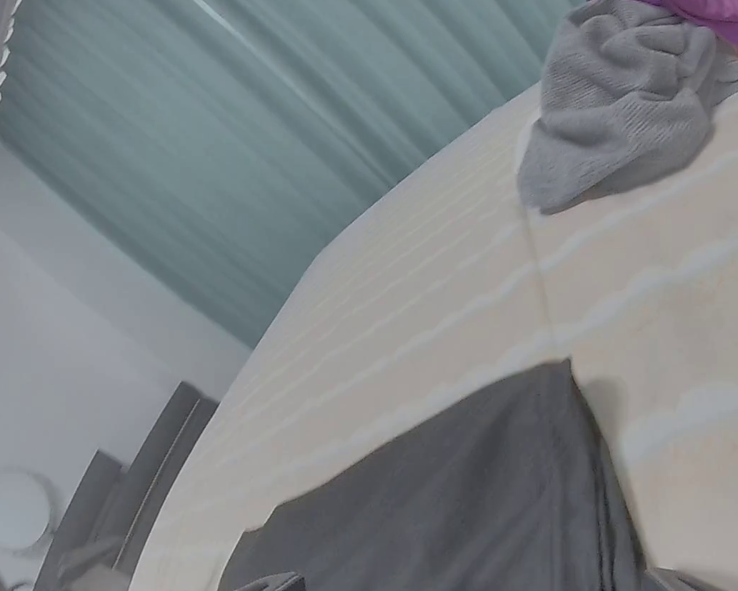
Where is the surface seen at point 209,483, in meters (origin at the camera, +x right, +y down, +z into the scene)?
(-0.276, 0.286, 0.551)

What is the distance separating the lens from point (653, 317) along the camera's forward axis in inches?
5.29

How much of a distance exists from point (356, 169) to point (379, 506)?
1.654m

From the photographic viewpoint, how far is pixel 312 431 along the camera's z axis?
342 millimetres

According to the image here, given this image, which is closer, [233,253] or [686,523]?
[686,523]

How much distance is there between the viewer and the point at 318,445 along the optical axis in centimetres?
31.1

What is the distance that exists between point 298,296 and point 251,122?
3.321 ft

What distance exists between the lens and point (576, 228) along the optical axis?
23.7cm

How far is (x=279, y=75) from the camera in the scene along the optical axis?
60.03 inches

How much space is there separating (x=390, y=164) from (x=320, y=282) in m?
0.854

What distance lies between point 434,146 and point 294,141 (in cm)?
61.5

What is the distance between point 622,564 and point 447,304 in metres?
0.244

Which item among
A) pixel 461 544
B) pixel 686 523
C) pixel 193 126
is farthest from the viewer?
pixel 193 126

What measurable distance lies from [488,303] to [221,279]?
228.6cm

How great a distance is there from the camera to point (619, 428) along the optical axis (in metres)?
0.111

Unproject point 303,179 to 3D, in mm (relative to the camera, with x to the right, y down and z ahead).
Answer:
(-312, -541, 1785)

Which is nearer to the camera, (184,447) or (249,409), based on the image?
(249,409)

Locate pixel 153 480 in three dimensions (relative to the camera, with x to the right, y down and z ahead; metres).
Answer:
(-1.275, 0.939, 1.846)

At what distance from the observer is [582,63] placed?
0.231m

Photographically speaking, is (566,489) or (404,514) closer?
(566,489)

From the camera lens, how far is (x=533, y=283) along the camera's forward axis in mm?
229

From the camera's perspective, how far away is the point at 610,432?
0.372 feet

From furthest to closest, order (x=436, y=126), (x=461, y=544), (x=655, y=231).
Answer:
(x=436, y=126), (x=655, y=231), (x=461, y=544)
